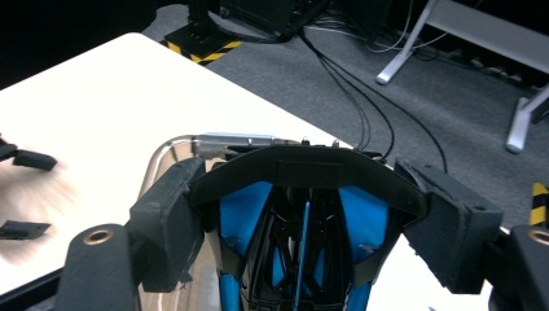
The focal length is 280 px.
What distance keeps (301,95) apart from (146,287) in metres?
1.486

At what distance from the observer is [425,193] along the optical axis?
3.01 inches

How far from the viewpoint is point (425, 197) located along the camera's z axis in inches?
2.99

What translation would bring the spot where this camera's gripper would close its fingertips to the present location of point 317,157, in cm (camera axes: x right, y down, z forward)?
(0.3, -0.6, -3.9)

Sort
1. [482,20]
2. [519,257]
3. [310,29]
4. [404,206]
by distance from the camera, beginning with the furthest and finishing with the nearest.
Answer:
[310,29] → [482,20] → [404,206] → [519,257]

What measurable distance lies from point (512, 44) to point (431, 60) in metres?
0.428

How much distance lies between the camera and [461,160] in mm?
1350

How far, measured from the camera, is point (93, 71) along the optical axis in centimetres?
50.4

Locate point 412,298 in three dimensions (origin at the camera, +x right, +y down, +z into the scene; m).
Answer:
(0.164, 0.170, 0.332)

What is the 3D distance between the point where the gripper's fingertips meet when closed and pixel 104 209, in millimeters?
337

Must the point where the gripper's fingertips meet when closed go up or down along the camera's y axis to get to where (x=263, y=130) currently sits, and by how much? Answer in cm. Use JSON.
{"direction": "up", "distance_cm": 4.8}

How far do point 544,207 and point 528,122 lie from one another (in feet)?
1.763

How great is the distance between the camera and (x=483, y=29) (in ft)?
5.041

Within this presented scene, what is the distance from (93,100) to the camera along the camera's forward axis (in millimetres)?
463

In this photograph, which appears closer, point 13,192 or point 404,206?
point 404,206

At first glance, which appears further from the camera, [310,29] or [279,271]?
[310,29]

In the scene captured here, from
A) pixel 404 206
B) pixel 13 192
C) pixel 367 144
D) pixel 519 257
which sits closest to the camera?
pixel 519 257

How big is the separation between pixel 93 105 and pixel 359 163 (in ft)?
1.649

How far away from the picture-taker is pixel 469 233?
2.56 inches

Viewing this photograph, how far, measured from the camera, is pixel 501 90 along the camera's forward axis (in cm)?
175.9

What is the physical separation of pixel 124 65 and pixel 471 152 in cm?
154.0

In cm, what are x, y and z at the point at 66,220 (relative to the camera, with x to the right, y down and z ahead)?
(-25.3, 8.0, 34.1)

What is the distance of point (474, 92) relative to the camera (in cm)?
171.0

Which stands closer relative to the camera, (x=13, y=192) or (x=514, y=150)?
(x=13, y=192)

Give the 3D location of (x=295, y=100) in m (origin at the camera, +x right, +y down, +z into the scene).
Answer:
(0.114, -0.287, 1.474)

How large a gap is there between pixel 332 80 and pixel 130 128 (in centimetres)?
135.7

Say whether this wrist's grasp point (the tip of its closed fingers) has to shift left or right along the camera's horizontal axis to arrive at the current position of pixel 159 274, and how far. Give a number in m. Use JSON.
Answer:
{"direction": "left", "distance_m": 0.037}
